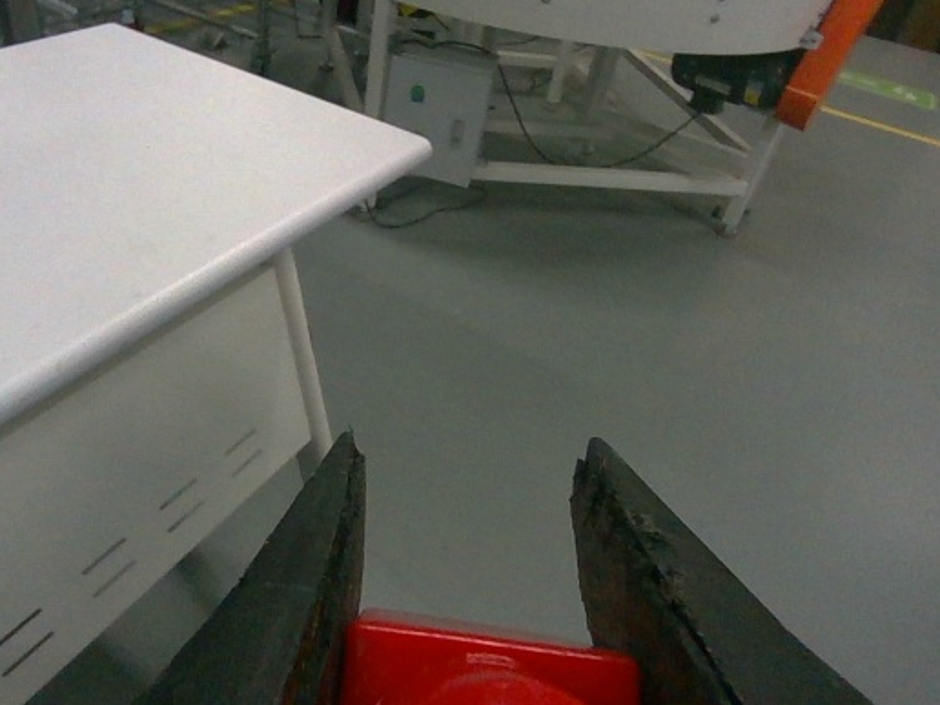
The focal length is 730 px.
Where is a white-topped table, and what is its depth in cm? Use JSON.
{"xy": [28, 223], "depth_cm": 56.2}
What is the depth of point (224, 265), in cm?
54.6
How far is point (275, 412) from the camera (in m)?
0.879
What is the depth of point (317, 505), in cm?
8.0
